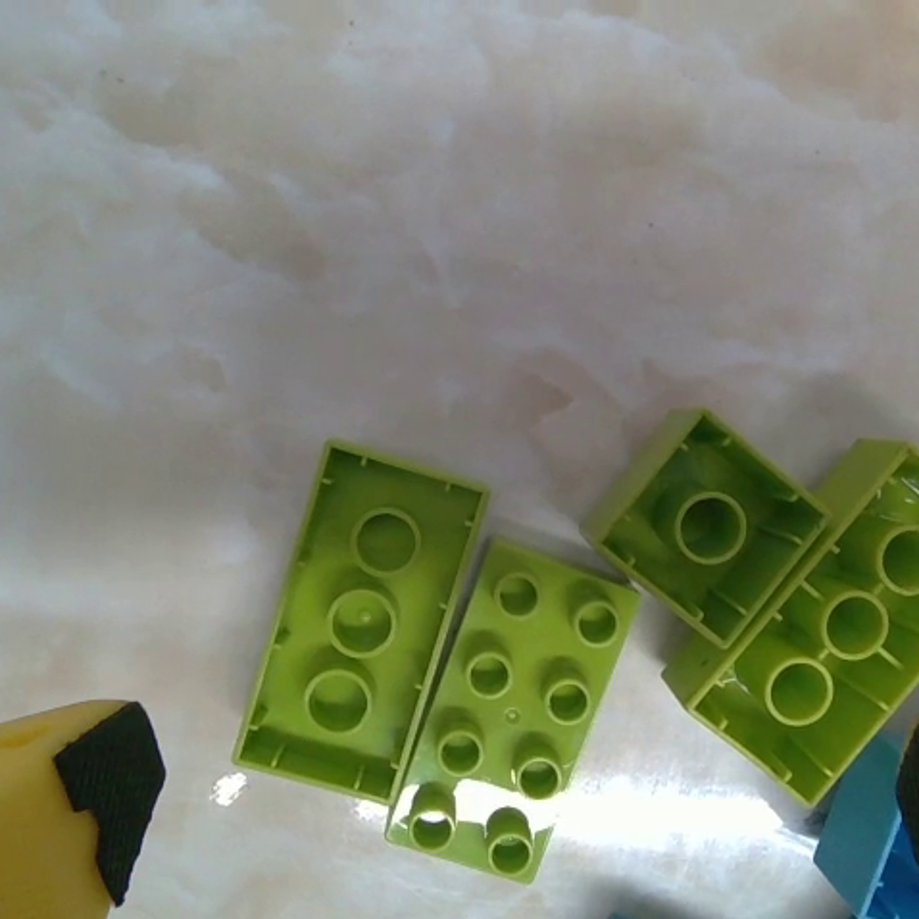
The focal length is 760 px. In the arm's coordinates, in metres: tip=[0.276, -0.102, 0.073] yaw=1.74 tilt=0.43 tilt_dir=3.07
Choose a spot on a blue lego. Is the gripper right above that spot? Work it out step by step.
Blue lego: at (864, 854)
Where the gripper would land: (496, 636)
Offset right in the picture ≈ 0.071 m
Offset up in the picture ≈ -0.043 m
Picture right, in the arm's axes = (cos(yaw), sin(yaw)) = (cos(1.74), sin(1.74)) = (-0.168, 0.986)
Picture up, in the arm's axes = (-sin(yaw), cos(yaw)) = (-0.986, -0.168)
Move = offset right · picture right + offset up · picture up = 0.071 · (-0.168, 0.986) + (-0.043) · (-0.986, -0.168) = (0.030, 0.077) m
New position = tip + move = (0.276, -0.102) + (0.030, 0.077) = (0.306, -0.025) m
Distance to move = √(0.030² + 0.077²) = 0.083 m
Lined up (within 0.02 m)? 0.083 ≥ 0.02, so no
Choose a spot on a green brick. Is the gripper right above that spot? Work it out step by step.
Green brick: at (389, 529)
Where the gripper would land: (496, 636)
Offset right in the picture ≈ -0.020 m
Offset up in the picture ≈ 0.021 m
Picture right, in the arm's axes = (cos(yaw), sin(yaw)) = (cos(1.74), sin(1.74)) = (-0.168, 0.986)
Picture up, in the arm's axes = (-sin(yaw), cos(yaw)) = (-0.986, -0.168)
Move = offset right · picture right + offset up · picture up = -0.020 · (-0.168, 0.986) + 0.021 · (-0.986, -0.168) = (-0.017, -0.023) m
New position = tip + move = (0.276, -0.102) + (-0.017, -0.023) = (0.259, -0.125) m
Distance to move = √((-0.017)² + (-0.023)²) = 0.029 m
Lined up (within 0.02 m)? 0.029 ≥ 0.02, so no
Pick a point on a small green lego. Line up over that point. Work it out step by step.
Small green lego: at (910, 556)
Where the gripper would land: (496, 636)
Offset right in the picture ≈ 0.079 m
Offset up in the picture ≈ 0.016 m
Picture right, in the arm's axes = (cos(yaw), sin(yaw)) = (cos(1.74), sin(1.74)) = (-0.168, 0.986)
Picture up, in the arm's axes = (-sin(yaw), cos(yaw)) = (-0.986, -0.168)
Move = offset right · picture right + offset up · picture up = 0.079 · (-0.168, 0.986) + 0.016 · (-0.986, -0.168) = (-0.029, 0.075) m
New position = tip + move = (0.276, -0.102) + (-0.029, 0.075) = (0.247, -0.027) m
Distance to move = √((-0.029)² + 0.075²) = 0.080 m
Lined up before the move (within 0.02 m)? 0.080 ≥ 0.02, so no
